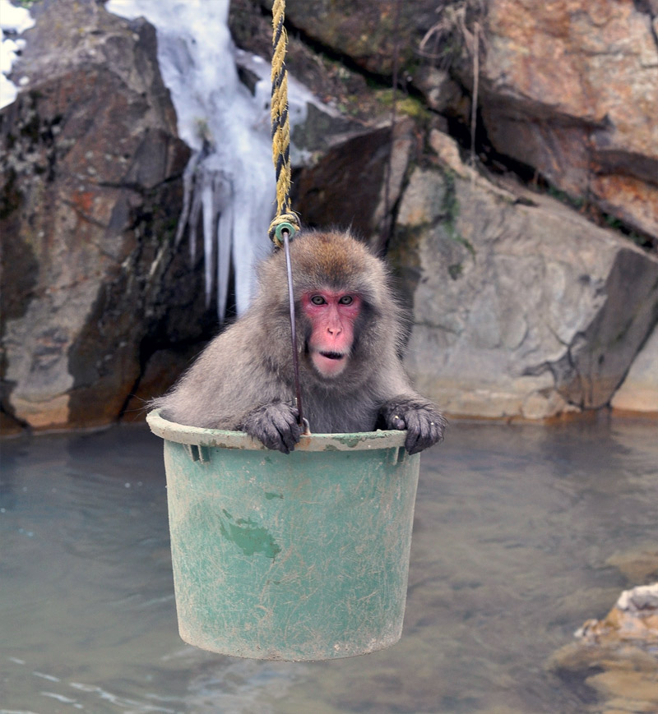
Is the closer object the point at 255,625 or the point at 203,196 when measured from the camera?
the point at 255,625

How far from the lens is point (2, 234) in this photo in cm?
702

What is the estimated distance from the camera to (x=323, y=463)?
2250 mm

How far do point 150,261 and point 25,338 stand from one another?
1.21 metres

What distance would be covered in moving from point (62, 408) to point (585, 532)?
4228mm

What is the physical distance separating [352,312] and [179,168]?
17.1 feet

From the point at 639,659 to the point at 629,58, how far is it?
222 inches

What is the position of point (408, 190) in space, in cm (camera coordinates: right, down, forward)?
(74, -156, 839)

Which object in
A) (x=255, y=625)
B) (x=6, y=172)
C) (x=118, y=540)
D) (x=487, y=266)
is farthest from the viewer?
(x=487, y=266)

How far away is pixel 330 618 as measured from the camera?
233 centimetres

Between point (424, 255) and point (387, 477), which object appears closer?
point (387, 477)

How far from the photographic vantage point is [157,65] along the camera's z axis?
7367mm

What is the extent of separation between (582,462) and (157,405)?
481 cm

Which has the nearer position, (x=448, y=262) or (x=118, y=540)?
(x=118, y=540)

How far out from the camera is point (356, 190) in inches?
320

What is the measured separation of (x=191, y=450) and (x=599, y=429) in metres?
6.47

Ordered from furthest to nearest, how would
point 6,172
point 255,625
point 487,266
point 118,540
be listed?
point 487,266
point 6,172
point 118,540
point 255,625

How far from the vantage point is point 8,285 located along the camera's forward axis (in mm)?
7109

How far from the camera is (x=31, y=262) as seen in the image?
7148mm

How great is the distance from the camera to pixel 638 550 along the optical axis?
5691 millimetres

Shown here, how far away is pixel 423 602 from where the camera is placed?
16.5ft

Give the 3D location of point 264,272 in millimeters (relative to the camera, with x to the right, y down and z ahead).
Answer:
(-207, -271, 2881)

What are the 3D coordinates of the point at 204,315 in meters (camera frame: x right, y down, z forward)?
(-1.13, -0.37, 8.18)
